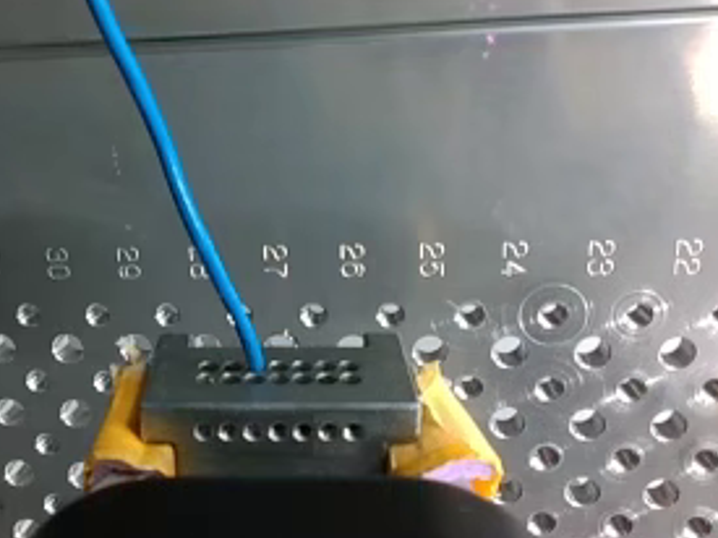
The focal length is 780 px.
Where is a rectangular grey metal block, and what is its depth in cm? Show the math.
Position in the image: (283, 393)
Edge pixels: (139, 407), (418, 404)
Apparent size = sqrt((418 - 139)^2 + (407 - 404)^2) = 279 px
Real size: about 4.1 cm
Depth = focal length * real size / apparent size = 780 * 4.1 / 279 = 11.5 cm
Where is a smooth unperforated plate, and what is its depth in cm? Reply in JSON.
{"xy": [492, 118], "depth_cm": 18.7}
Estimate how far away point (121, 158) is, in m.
0.20
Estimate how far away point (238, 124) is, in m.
0.20
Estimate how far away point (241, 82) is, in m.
0.19
